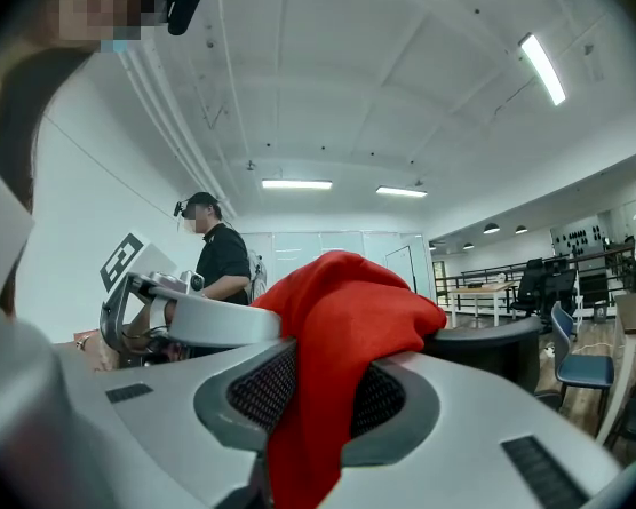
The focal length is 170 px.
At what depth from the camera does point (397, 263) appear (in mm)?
3791

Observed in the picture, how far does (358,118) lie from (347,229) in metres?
2.716

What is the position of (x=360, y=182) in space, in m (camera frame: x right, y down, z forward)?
(1.144, -1.916, 4.315)

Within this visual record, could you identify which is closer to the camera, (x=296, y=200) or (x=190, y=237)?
(x=190, y=237)

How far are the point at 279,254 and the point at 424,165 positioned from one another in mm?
4460

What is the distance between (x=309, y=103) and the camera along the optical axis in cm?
229.5

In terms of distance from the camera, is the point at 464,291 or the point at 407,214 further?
the point at 407,214

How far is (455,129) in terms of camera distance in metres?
2.544

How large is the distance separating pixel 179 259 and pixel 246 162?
238.4cm

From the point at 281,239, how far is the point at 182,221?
2.304 meters

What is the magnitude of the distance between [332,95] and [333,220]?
116.10 inches

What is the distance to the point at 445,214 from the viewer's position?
4.384m

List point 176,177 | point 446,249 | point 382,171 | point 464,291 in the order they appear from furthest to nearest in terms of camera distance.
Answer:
point 446,249 → point 382,171 → point 464,291 → point 176,177

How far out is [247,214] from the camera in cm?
421.6

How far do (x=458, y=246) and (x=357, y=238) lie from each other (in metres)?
5.742

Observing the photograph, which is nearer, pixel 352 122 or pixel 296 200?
pixel 352 122

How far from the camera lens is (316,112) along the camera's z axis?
248.9 centimetres

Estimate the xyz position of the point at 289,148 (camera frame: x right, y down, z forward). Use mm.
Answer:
(-595, -2270, 3302)

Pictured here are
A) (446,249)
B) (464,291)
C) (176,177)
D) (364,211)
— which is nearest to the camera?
(176,177)

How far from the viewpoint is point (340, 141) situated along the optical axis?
3187mm

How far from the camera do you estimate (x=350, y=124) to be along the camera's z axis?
9.014 feet

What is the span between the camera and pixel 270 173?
3732 mm

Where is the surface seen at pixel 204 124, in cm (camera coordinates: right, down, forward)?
(-203.8, -233.5, 230.1)
